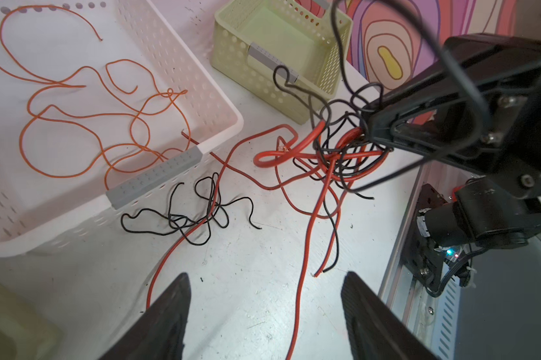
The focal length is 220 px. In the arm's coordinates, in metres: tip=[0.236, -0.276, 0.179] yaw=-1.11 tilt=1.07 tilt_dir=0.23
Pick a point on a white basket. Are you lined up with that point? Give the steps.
White basket: pixel (15, 208)
Spot straight below the gripper: (203, 300)
Error right in the image ≈ -0.172 m
Error up in the image ≈ 0.064 m
Image right, in the arm's axes = (cos(yaw), sin(yaw)) = (cos(-1.11), sin(-1.11)) = (0.445, -0.896)
Image up, in the arm's axes = (-sin(yaw), cos(yaw)) = (0.896, 0.445)
Move = error right × image right + error up × image up = -0.172 × (0.445, -0.896) + 0.064 × (0.896, 0.445) = (-0.019, 0.183) m
Goal = tip + move = (0.236, -0.276) + (-0.019, 0.183) = (0.217, -0.093) m
Length of the move = √((-0.019)² + 0.183²) = 0.184 m
Lined up (within 0.02 m)? 0.184 ≥ 0.02, so no
